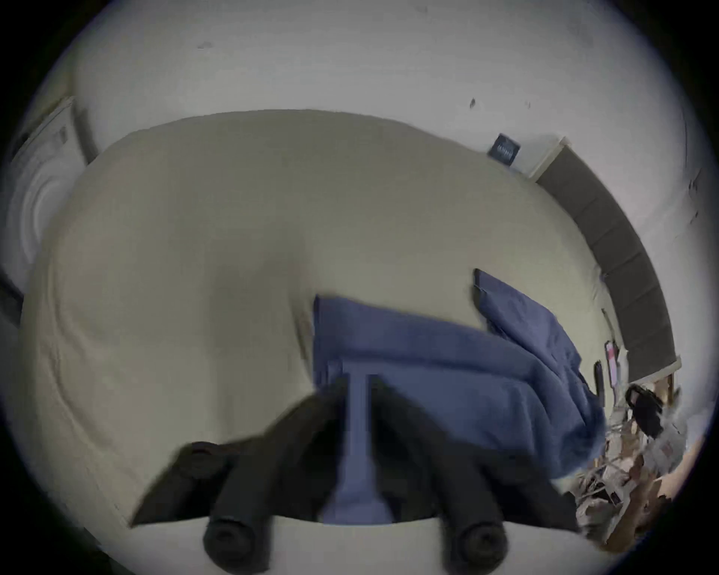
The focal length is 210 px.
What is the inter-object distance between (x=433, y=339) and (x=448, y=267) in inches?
4.63

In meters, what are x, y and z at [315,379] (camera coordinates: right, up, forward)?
(-0.040, -0.081, 0.178)

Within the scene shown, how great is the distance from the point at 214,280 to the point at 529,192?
1027 mm

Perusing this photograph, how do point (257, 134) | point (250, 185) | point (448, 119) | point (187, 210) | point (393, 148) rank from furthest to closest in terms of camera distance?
point (448, 119) → point (393, 148) → point (257, 134) → point (250, 185) → point (187, 210)

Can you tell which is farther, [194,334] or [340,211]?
[340,211]

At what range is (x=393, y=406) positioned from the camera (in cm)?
7.6

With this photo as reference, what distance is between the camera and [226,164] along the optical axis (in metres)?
0.287

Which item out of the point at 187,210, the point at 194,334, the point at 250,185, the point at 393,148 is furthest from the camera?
the point at 393,148

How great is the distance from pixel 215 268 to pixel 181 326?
7.4 cm

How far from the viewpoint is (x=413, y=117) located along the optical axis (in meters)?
0.608

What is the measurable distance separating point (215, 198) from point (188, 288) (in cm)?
14.8

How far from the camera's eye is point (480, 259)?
314 millimetres

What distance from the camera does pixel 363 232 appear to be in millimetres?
273

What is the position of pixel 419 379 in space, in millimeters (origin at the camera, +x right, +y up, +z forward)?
(59, -89, 191)

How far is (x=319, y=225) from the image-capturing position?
0.260m

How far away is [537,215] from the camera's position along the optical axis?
522mm

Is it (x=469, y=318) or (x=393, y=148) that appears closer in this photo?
(x=469, y=318)

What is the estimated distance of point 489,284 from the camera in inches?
10.99

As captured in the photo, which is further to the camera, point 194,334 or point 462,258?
point 462,258

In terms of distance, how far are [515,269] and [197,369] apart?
495 mm

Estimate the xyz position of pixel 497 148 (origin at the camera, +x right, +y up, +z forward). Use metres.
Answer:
(0.647, 0.660, 0.722)

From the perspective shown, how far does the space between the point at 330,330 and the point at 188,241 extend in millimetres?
211

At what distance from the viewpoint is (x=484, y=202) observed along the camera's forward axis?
423 mm
